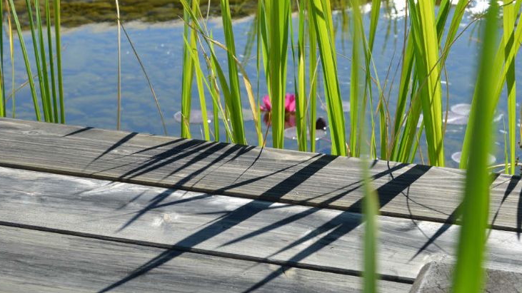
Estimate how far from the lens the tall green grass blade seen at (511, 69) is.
1.85 meters

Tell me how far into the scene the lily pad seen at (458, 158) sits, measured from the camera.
3.12 meters

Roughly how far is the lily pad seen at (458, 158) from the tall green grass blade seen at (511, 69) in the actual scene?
1.29 meters

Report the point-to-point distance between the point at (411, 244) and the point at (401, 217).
0.08 meters

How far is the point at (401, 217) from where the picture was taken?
1.69 meters

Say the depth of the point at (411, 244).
1.62 meters

